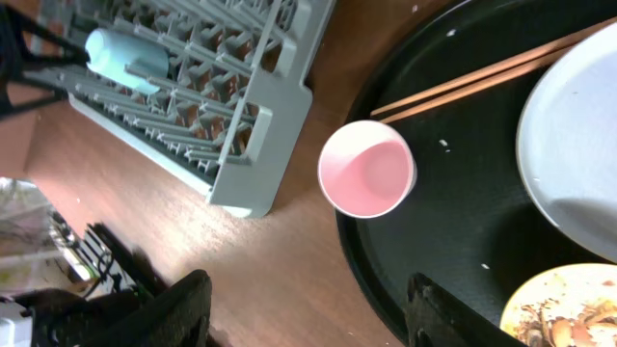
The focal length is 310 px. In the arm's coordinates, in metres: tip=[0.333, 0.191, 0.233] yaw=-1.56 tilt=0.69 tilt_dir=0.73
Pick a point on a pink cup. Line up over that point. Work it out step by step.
Pink cup: pixel (367, 165)
Going straight down, the gripper lands at: (424, 224)
Offset right in the image: about -0.040 m
Offset up in the image: about 0.055 m
Image right, in the arm's axes = (cos(yaw), sin(yaw)) = (cos(-1.56), sin(-1.56)) = (0.011, -1.000)
Image up, in the arm's axes = (-sin(yaw), cos(yaw)) = (1.000, 0.011)
Move = offset right * image right + offset up * image up = -0.040 * (0.011, -1.000) + 0.055 * (1.000, 0.011) = (0.055, 0.041) m
Goal = tip + move = (0.333, 0.191) + (0.055, 0.041) = (0.388, 0.232) m
Distance to move = sqrt(0.055^2 + 0.041^2) = 0.069 m
Already lined up (within 0.02 m)? 0.069 >= 0.02, so no
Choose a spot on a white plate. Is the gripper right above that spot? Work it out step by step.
White plate: pixel (566, 141)
Going straight down, the gripper lands at: (424, 224)
Offset right in the image: about 0.113 m
Offset up in the image: about 0.073 m
Image right, in the arm's axes = (cos(yaw), sin(yaw)) = (cos(-1.56), sin(-1.56)) = (0.011, -1.000)
Image up, in the arm's axes = (-sin(yaw), cos(yaw)) = (1.000, 0.011)
Move = offset right * image right + offset up * image up = 0.113 * (0.011, -1.000) + 0.073 * (1.000, 0.011) = (0.074, -0.112) m
Goal = tip + move = (0.333, 0.191) + (0.074, -0.112) = (0.407, 0.079) m
Distance to move = sqrt(0.074^2 + (-0.112)^2) = 0.134 m
Lined up (within 0.02 m)? 0.134 >= 0.02, so no
